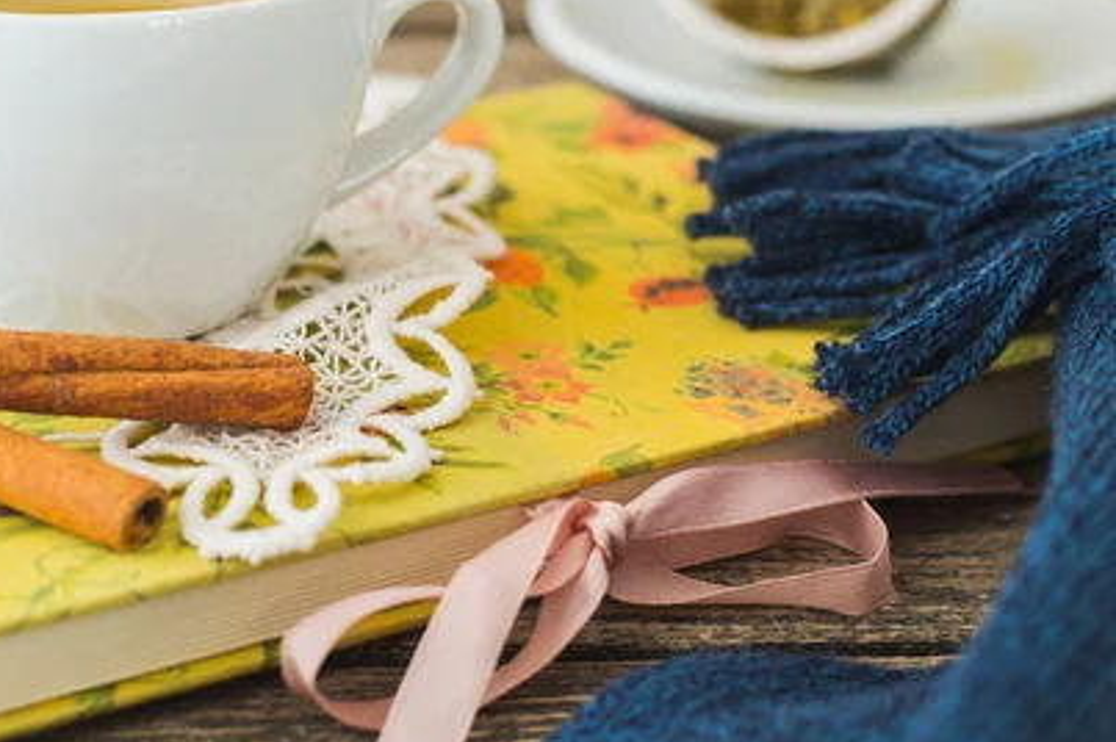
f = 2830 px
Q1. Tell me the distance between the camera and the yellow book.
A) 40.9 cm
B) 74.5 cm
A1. A

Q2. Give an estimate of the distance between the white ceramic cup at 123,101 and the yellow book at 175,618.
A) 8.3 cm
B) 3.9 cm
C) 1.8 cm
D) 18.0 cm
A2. A

